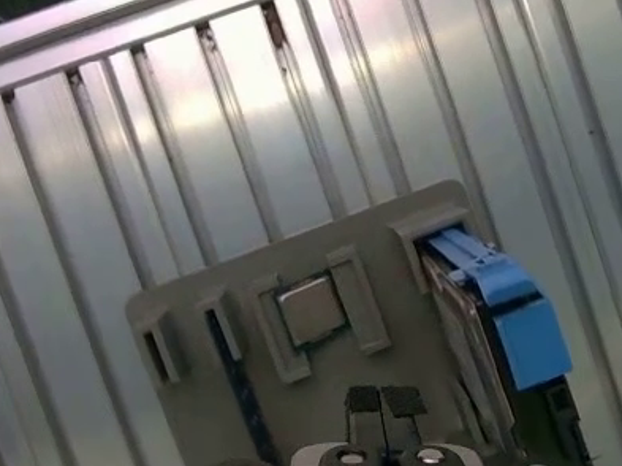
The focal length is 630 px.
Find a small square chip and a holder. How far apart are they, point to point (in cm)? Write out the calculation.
Small square chip: pixel (311, 308), depth ≈ 35.3 cm
Holder: pixel (233, 332), depth ≈ 34.3 cm
Offset in the image plane ≈ 4.3 cm
Depth offset = 35.3 − 34.3 = 1.0 cm
Total distance = √(offset in the image plane² + depth offset²) = √(4.3² + 1.0²) = 4.4 cm
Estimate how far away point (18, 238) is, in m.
0.365
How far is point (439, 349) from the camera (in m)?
0.363
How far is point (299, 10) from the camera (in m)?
0.366
